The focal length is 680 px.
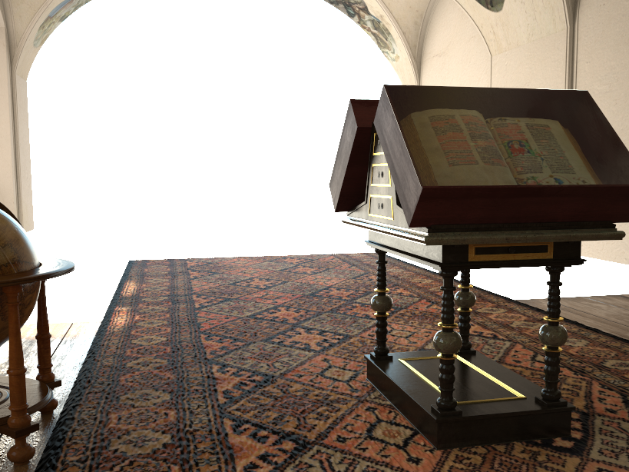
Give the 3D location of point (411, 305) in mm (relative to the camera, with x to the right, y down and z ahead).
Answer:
(1094, 786, 7659)

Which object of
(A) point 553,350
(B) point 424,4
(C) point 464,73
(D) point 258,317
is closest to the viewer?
(A) point 553,350

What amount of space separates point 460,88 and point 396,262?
7829 mm

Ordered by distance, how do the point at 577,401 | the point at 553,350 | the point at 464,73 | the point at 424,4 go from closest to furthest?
the point at 553,350 < the point at 577,401 < the point at 464,73 < the point at 424,4

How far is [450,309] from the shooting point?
3597 millimetres

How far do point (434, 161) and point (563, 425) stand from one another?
5.54 ft

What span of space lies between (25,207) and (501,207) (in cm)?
1771

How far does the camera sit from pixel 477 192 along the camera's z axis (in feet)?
10.6

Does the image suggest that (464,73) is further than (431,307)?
Yes

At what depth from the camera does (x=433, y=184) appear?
319cm

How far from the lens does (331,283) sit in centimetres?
929

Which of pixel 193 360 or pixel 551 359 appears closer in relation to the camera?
pixel 551 359

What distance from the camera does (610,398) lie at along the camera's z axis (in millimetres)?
4408

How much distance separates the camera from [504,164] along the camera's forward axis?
337 centimetres

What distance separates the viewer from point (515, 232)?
3441mm

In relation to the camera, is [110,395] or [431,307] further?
[431,307]

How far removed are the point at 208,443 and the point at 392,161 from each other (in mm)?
1830

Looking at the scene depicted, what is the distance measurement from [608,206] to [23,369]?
3.12m

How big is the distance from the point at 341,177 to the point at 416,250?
99 centimetres

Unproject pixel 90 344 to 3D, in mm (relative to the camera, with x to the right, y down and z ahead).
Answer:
(-2002, 965, 6112)

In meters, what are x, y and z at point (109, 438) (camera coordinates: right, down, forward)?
(-1.15, 1.13, 3.82)

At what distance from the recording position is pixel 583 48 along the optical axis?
12.3 metres

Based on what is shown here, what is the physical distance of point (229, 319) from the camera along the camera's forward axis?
699 cm
